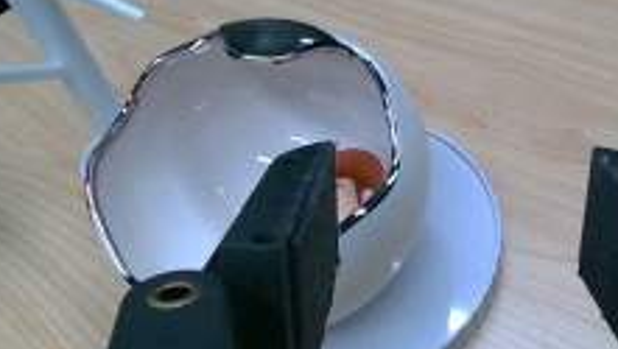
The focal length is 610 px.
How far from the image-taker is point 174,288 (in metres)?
0.074

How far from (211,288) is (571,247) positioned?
0.808 feet

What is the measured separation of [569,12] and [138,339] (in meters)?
0.403

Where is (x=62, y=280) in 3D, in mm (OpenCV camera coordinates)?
(-126, 56, 345)

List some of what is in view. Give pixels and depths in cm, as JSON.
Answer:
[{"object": "bowl", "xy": [241, 143], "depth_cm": 30.2}]

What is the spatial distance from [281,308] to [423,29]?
371mm

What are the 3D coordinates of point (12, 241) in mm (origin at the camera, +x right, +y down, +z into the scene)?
(-164, 38, 375)

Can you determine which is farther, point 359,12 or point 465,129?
point 359,12

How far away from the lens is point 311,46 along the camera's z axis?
23.4 centimetres

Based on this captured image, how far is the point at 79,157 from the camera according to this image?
1.351 ft

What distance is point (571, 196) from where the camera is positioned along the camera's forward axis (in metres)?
0.295

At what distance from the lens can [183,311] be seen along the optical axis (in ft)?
0.226

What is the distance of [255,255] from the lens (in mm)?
76

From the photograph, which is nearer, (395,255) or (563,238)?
(395,255)

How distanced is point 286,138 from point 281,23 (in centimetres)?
6.9

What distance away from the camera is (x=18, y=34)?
21.07 inches

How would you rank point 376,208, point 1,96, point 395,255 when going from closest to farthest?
point 376,208 → point 395,255 → point 1,96

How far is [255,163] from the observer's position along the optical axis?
0.990 feet
